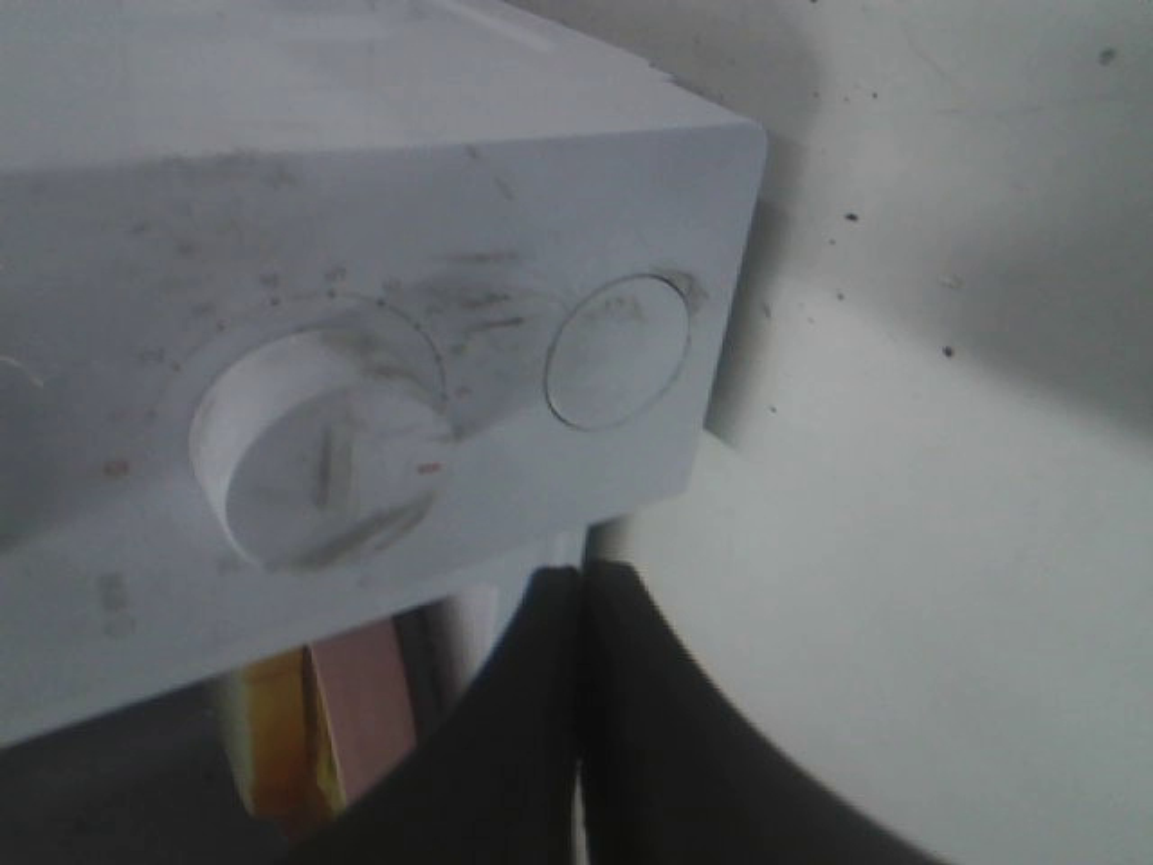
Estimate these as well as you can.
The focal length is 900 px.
Quick one: in the image, is the round button right of the knob or left of it?
Right

Is the round button slimmer than 50 millimetres? Answer yes or no.
Yes

